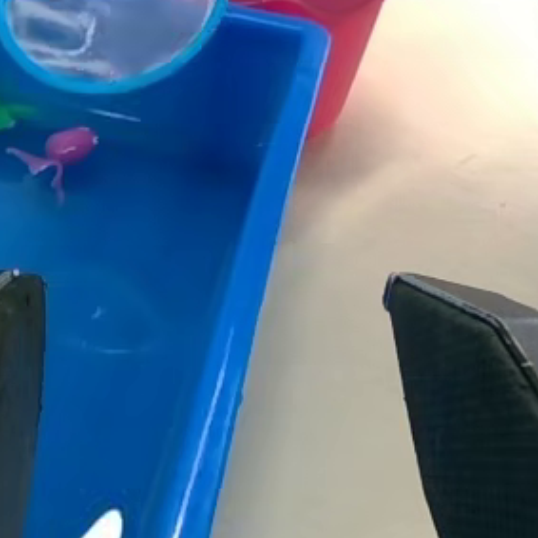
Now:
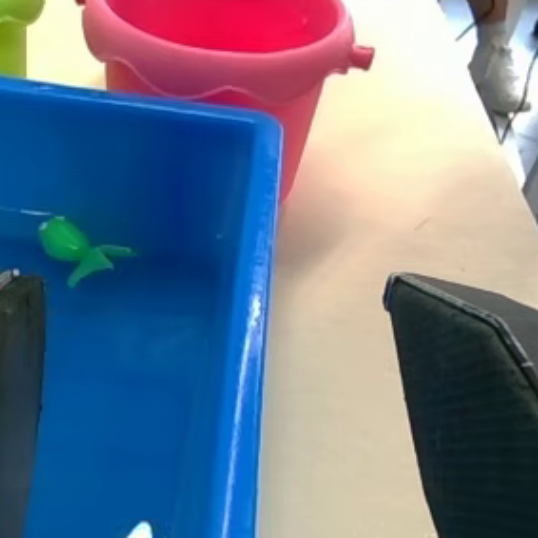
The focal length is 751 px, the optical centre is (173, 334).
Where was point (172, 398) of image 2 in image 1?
[195, 288]
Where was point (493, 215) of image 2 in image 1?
out of view
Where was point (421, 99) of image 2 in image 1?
[489, 39]
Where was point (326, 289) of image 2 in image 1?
[361, 211]
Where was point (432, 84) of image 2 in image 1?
[503, 25]
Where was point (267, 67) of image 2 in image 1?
out of view
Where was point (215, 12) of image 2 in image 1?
out of view
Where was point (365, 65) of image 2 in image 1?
out of view
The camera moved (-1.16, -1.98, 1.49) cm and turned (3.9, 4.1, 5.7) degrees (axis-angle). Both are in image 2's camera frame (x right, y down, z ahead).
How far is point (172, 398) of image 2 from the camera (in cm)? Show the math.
In image 1: (195, 288)
Lens distortion: small
With the camera's turn undone = (195, 288) rotated by (-3.9, -4.1, -5.7) degrees = (139, 340)
Disparity in y = 340 - 398 = -58 px
Pixels from centre = 340 - 334 = 6 px
Depth = (focal length * move down - pixels from centre * move ahead) / disparity = (751 * (-1.98) - 6 * 1.49) / (-58) = (-1486.98 - 8.94) / (-58) = -1495.92 / (-58) = 25.8 cm
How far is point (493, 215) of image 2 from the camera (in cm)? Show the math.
In image 1: out of view, so can't triangulate
Depth by eye: about 38.7 cm
